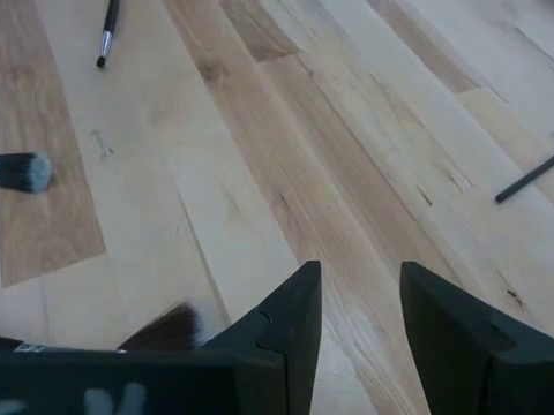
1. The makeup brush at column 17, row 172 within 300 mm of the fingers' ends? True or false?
true
